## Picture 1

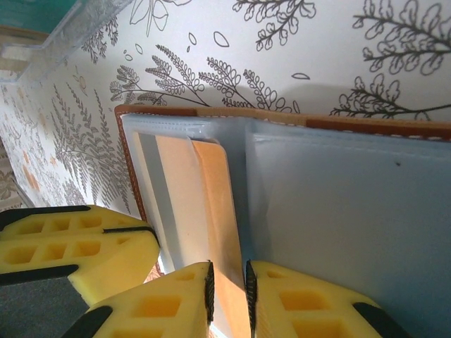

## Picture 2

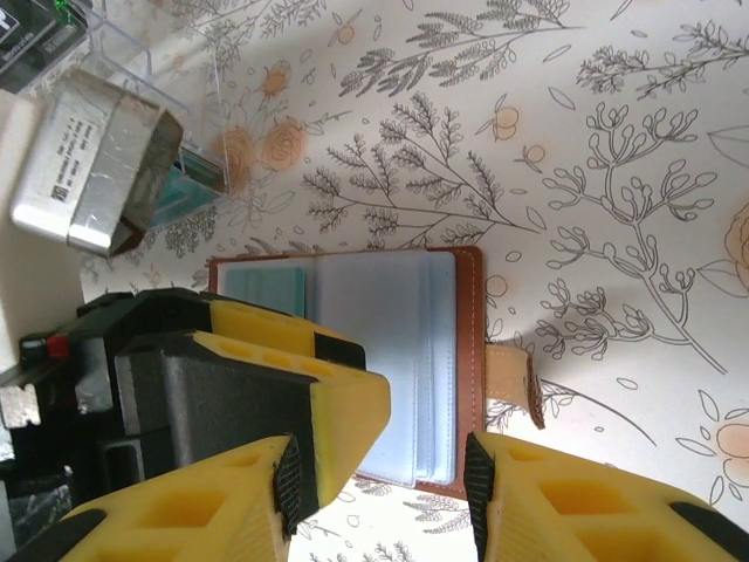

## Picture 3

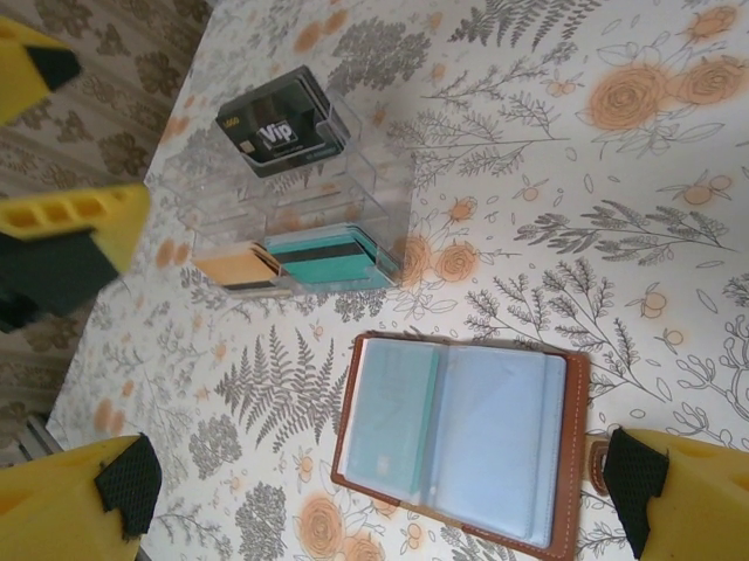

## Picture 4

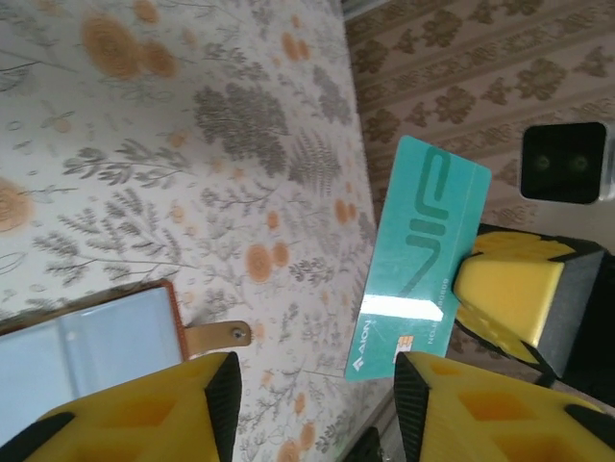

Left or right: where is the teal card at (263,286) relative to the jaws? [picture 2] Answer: Left.
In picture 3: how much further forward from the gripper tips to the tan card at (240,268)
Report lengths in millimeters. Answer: 280mm.
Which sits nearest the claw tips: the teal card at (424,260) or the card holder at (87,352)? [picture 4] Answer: The teal card.
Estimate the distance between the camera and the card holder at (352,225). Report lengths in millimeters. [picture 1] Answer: 64mm.
